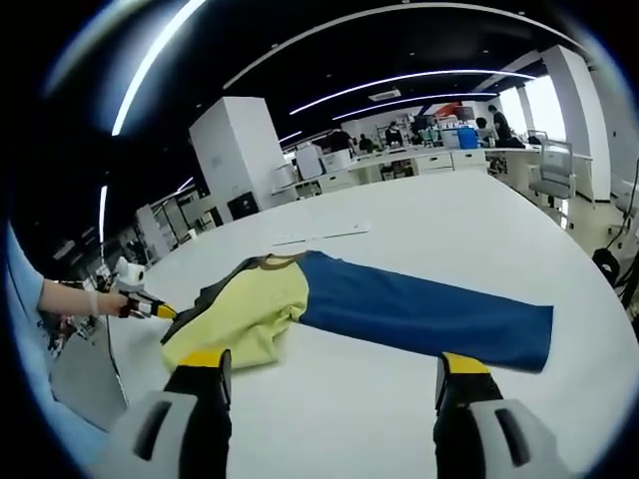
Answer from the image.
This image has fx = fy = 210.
3D dist the white strip at pixel (321, 238) to the garment at pixel (250, 307): 26.7 centimeters
proximity winner the garment at pixel (250, 307) vs point (290, 257): The garment at pixel (250, 307)
dist point (216, 116) to point (381, 119): 476.1 centimeters
range delta point (216, 116) minus the white strip at pixel (321, 238): 169.5 centimeters
point (296, 316) observed depth: 27.6 centimeters
